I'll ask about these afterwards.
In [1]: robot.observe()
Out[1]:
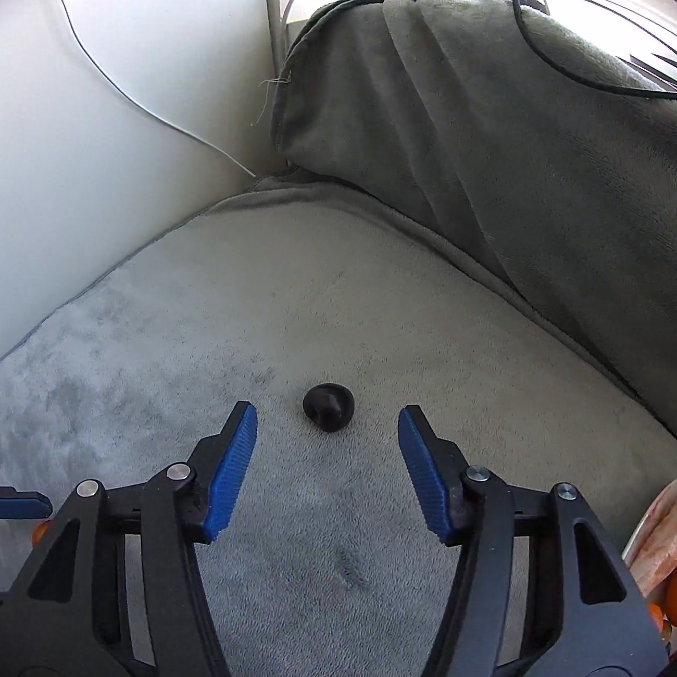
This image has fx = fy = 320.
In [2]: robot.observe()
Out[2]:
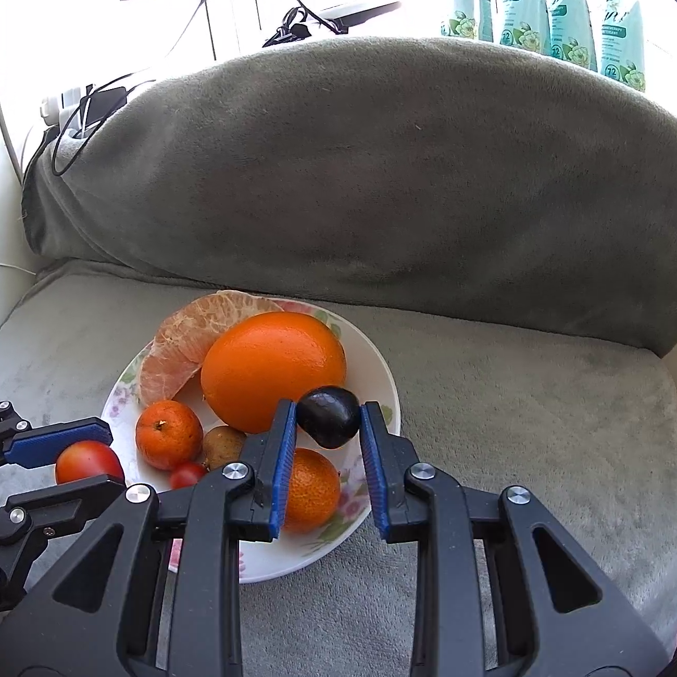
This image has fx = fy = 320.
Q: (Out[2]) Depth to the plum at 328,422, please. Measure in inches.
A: 4.5
